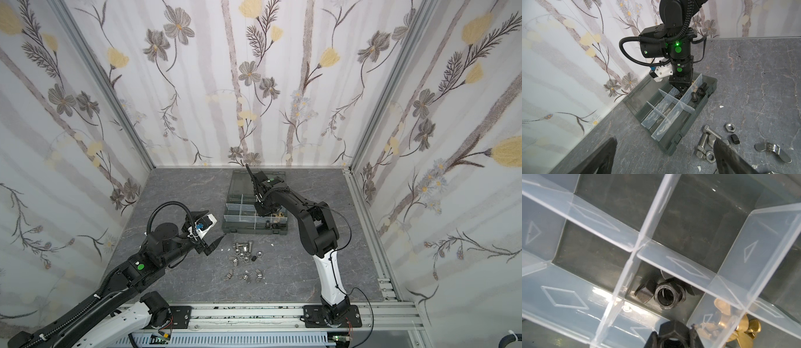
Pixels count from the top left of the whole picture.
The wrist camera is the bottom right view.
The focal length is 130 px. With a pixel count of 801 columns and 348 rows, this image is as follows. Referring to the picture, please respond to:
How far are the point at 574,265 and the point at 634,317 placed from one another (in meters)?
0.075

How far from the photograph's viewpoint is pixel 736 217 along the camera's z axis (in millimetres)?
115

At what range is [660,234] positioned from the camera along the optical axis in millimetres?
124

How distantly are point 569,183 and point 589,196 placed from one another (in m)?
0.016

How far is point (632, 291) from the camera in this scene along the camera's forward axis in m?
0.139

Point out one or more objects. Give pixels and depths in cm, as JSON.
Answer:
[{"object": "matching nut", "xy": [668, 295], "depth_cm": 12.2}]

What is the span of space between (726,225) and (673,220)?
4.8 cm

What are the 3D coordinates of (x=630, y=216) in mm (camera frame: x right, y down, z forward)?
(-27, -37, 122)

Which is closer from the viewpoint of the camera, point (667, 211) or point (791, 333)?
point (791, 333)

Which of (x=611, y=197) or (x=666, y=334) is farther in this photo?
(x=611, y=197)

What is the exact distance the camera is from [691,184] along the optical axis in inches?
4.43

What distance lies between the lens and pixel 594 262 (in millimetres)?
135

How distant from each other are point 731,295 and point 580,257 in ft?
0.438

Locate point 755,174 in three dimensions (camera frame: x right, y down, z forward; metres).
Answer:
(0.054, -0.047, 0.074)

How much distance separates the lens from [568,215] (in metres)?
0.071

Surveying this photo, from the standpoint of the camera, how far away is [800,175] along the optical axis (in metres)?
0.106

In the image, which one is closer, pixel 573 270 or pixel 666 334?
pixel 666 334

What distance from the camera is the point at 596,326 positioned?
0.325 feet
